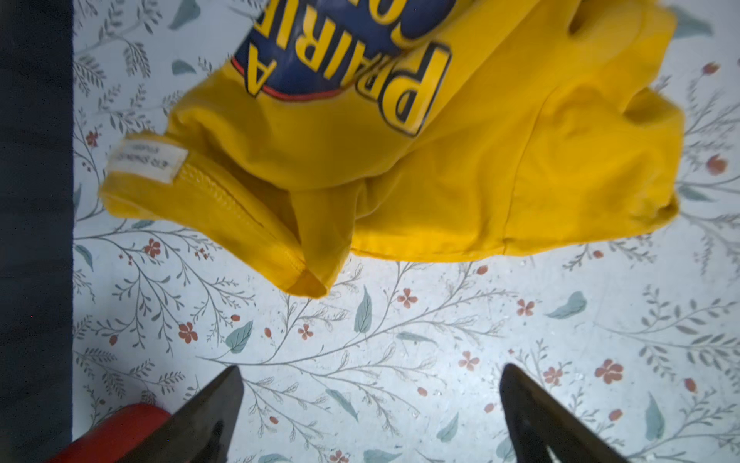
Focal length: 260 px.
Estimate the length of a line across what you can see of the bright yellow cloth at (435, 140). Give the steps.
Physical size ≈ 29.7 cm
Opposite edges: (102, 198), (666, 101)
Apparent size = sqrt((666 - 102)^2 + (198 - 101)^2) = 572 px
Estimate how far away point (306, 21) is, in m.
0.122
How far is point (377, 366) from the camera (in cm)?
20.4
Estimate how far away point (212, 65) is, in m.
0.208
